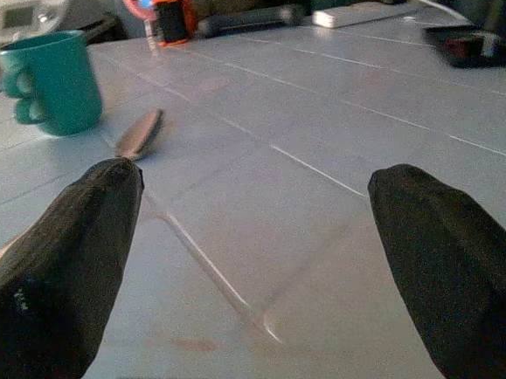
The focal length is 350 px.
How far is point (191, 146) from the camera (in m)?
0.318
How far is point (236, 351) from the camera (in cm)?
15.1
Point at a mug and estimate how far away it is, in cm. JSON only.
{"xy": [48, 73], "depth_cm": 32.2}
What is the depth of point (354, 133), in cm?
29.8
